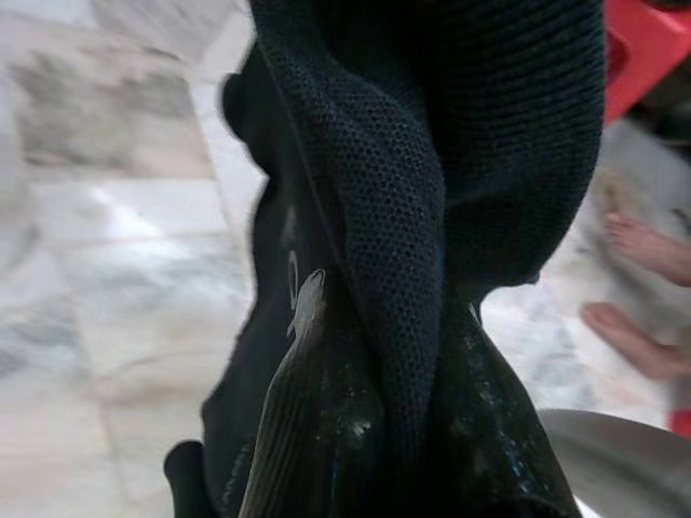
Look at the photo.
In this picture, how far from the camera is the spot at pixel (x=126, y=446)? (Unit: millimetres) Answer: About 658 millimetres from the camera.
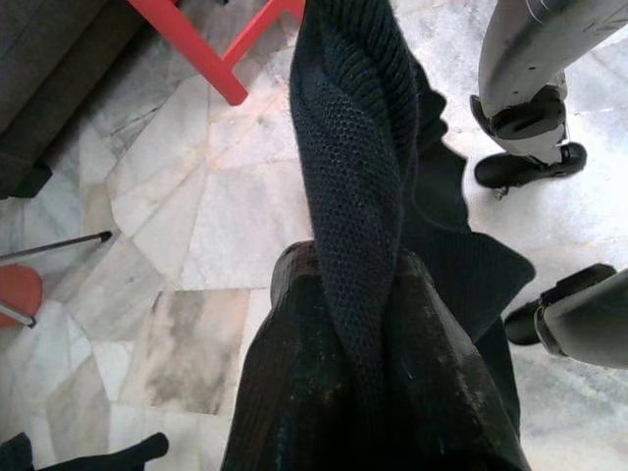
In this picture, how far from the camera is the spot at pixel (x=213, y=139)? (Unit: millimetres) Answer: About 1029 millimetres from the camera.
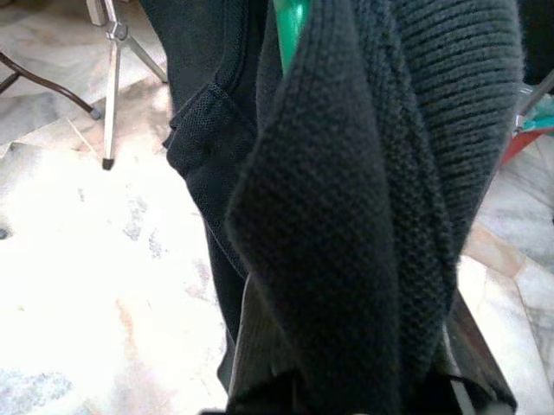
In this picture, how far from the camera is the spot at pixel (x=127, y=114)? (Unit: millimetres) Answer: About 1111 millimetres from the camera.
